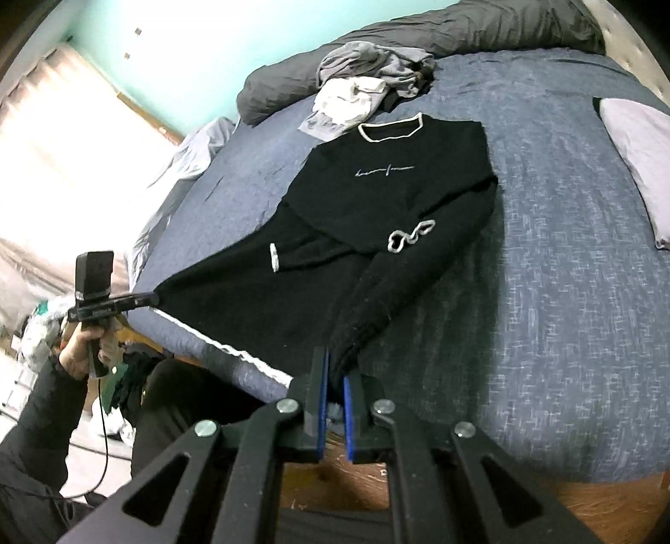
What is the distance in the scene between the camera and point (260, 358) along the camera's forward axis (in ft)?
1.020

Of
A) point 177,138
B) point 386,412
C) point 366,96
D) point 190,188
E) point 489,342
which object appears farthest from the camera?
point 177,138

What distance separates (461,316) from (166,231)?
49.31 inches

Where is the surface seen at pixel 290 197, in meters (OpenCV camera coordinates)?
(-0.098, -0.166, 0.557)

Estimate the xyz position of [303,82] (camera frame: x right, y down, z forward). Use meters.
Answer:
(-0.138, -0.865, 0.958)

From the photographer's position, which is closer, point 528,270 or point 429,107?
point 528,270

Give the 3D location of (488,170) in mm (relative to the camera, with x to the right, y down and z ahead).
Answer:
(239, -162, 338)

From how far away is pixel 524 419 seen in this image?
0.565 feet

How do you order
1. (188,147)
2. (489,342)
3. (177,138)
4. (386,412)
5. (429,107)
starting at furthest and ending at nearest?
(177,138), (188,147), (429,107), (489,342), (386,412)

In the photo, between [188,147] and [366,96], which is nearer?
[366,96]

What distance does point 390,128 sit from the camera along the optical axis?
20.54 inches

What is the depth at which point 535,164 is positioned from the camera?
0.318 metres

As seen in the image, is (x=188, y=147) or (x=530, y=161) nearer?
(x=530, y=161)

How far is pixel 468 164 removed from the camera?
363mm

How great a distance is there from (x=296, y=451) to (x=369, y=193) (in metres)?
0.430

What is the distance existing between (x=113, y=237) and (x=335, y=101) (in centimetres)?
164.7

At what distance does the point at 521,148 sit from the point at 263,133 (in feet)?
3.463

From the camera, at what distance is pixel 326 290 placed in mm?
357

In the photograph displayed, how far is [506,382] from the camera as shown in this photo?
202mm

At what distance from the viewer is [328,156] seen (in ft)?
1.867

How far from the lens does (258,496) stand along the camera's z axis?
38mm

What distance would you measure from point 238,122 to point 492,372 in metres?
1.807

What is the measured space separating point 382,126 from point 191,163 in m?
1.263
